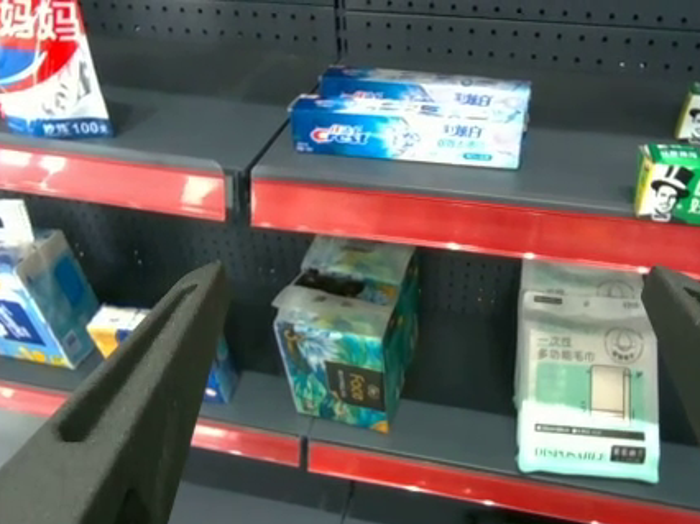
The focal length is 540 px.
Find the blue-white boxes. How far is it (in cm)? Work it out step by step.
Position in the image: (408, 120)
Edges: (292, 121), (521, 140)
Span in pixels = √((521 - 292)² + (140 - 121)²) = 230 px
Physical span ≈ 19.5 cm
Depth = focal length · physical span / span in pixels = 540 · 19.5 / 230 = 45.8 cm
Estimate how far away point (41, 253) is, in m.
0.695
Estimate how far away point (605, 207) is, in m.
0.412
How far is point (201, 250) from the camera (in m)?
0.877
